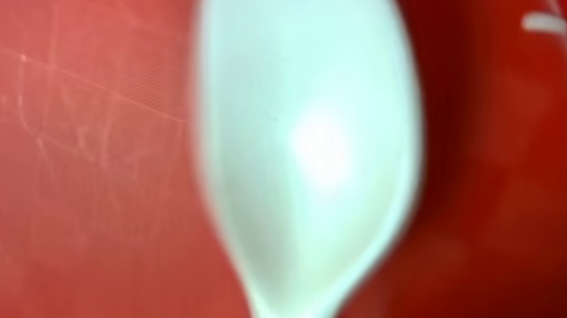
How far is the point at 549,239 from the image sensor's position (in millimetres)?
84

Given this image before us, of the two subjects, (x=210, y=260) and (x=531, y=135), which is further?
(x=210, y=260)

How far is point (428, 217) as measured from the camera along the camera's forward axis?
8.9cm

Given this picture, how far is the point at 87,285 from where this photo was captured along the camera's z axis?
115 mm

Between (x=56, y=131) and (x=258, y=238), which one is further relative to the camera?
(x=56, y=131)

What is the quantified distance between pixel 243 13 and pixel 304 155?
2.0 cm

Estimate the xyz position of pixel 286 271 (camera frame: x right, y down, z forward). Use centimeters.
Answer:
(0.0, 1.7, 8.7)

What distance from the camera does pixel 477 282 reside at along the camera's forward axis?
89 mm

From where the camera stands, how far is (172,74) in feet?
0.317

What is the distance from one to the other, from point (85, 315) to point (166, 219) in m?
0.031

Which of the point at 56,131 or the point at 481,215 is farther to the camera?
the point at 56,131

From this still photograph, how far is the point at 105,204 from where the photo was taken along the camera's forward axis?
10.8 cm

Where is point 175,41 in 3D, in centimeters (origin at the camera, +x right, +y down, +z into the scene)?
(-1.7, -1.8, 9.5)

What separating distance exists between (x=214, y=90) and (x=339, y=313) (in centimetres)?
4.2

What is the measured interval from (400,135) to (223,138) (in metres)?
0.025

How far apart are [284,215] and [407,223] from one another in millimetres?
19

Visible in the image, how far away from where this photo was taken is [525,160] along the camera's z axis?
0.269 ft

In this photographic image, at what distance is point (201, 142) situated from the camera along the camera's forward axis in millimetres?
98

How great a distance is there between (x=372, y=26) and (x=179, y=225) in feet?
0.162

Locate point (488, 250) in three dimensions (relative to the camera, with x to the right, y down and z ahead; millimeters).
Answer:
(30, 14, 87)

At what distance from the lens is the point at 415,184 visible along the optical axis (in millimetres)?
80
